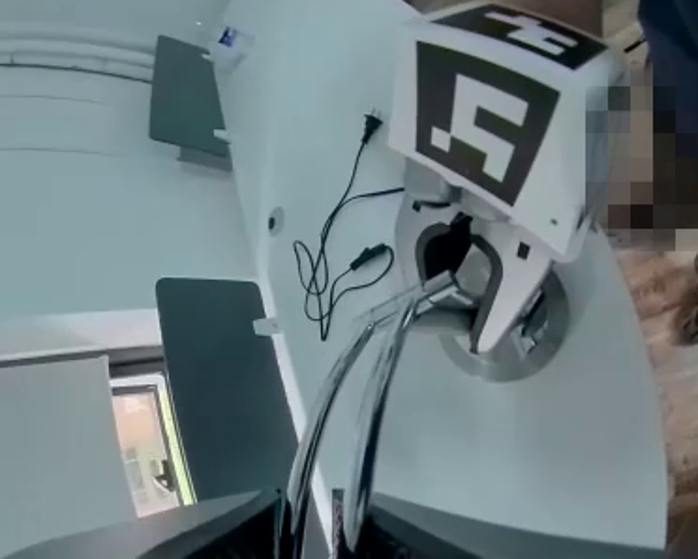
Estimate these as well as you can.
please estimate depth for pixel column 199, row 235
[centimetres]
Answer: 73.4
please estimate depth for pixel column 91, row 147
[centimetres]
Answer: 64.0
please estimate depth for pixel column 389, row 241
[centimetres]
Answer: 46.7
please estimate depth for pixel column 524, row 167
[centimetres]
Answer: 9.5
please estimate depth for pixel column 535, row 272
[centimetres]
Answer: 14.8
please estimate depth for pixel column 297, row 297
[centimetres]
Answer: 60.4
